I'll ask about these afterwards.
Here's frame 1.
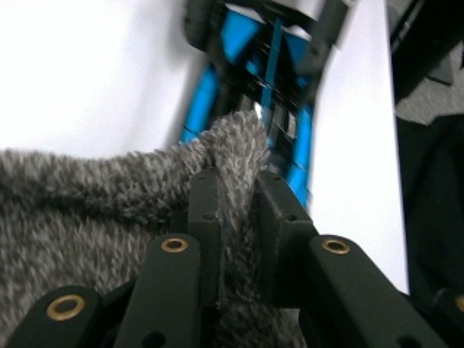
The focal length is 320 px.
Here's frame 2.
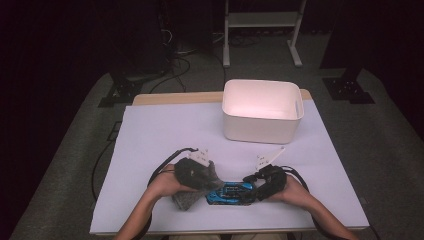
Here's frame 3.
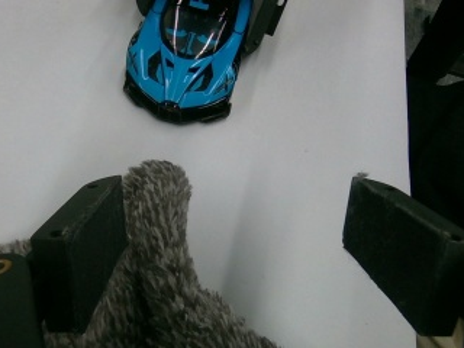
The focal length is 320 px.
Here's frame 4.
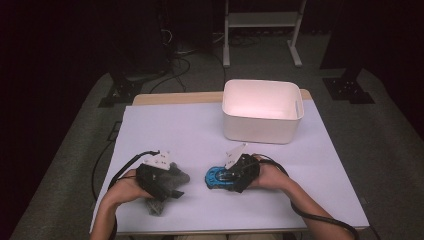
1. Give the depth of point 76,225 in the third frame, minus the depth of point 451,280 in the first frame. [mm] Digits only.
-180
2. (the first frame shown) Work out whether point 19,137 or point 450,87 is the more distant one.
point 450,87
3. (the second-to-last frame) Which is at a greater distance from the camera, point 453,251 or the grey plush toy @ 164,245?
grey plush toy @ 164,245
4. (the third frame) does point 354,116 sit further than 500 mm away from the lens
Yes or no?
No
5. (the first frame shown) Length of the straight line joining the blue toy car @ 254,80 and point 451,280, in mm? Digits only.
217
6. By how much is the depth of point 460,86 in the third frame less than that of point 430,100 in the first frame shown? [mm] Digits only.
813
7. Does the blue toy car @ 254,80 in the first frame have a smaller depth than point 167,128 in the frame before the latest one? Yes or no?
Yes
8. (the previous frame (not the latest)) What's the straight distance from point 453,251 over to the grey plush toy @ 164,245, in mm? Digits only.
71
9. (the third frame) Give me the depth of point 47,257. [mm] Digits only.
62
